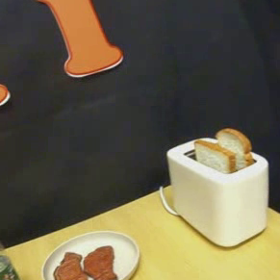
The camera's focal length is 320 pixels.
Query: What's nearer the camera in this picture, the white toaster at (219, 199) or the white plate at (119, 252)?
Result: white toaster
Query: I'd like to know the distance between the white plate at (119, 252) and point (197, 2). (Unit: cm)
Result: 83.3
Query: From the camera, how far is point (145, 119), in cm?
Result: 89.0
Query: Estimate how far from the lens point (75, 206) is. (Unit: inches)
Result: 33.7
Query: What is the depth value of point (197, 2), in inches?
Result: 34.9
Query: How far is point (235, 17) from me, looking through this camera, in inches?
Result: 37.1
